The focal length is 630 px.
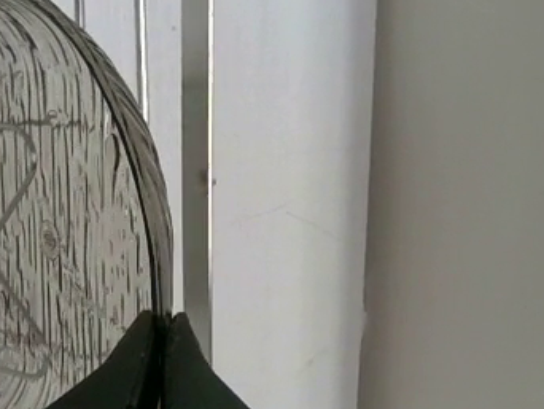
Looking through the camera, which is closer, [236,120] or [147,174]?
[147,174]

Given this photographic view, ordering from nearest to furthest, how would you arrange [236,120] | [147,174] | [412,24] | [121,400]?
[121,400]
[147,174]
[236,120]
[412,24]

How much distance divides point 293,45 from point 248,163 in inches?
3.22

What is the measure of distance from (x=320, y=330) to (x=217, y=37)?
22.9 cm

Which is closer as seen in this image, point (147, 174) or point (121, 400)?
point (121, 400)

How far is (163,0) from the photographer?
12.75 inches

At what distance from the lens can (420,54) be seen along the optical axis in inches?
18.28

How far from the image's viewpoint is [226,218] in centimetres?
37.7

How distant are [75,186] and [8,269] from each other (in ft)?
0.127

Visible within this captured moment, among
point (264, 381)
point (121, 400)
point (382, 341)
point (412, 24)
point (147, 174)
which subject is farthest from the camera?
point (382, 341)

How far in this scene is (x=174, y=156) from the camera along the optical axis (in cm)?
34.0

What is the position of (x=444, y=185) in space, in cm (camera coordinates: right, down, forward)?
(12.1, -1.2, 46.3)

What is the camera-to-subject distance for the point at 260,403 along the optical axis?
42.3 centimetres

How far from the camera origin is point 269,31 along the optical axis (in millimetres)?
388

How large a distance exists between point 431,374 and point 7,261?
0.391 m

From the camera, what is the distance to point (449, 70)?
0.452m

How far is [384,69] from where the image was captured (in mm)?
485

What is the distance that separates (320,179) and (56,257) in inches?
11.99

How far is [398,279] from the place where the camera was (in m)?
0.496

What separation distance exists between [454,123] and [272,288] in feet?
0.559

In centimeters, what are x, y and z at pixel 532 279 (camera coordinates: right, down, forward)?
(17.0, 5.0, 43.2)

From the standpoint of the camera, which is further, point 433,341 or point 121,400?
point 433,341

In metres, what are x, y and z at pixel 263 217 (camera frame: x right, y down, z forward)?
(-0.006, 0.009, 0.403)
